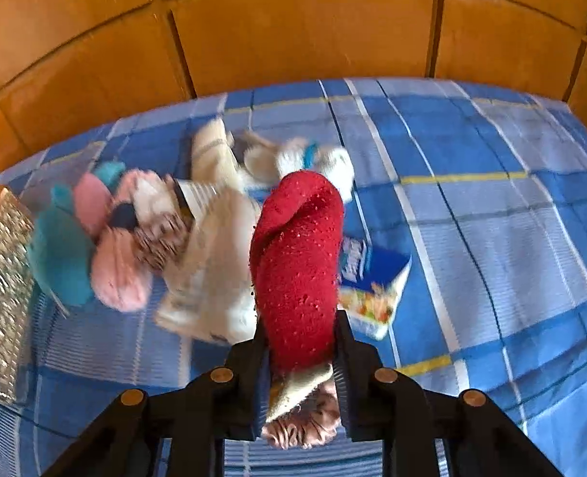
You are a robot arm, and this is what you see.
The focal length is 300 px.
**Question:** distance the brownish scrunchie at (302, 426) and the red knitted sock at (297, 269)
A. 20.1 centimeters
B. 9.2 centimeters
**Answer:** B. 9.2 centimeters

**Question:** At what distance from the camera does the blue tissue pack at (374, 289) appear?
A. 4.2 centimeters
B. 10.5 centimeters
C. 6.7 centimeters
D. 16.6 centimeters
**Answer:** D. 16.6 centimeters

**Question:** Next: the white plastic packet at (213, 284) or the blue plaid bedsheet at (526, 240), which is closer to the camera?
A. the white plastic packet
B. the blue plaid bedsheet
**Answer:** A. the white plastic packet

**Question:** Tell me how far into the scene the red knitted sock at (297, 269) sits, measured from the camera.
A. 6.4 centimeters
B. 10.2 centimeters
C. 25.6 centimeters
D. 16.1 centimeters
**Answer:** B. 10.2 centimeters

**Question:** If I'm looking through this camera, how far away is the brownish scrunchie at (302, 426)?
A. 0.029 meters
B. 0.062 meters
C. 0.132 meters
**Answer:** C. 0.132 meters

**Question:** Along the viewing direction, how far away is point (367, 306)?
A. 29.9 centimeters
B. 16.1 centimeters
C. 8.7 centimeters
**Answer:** B. 16.1 centimeters

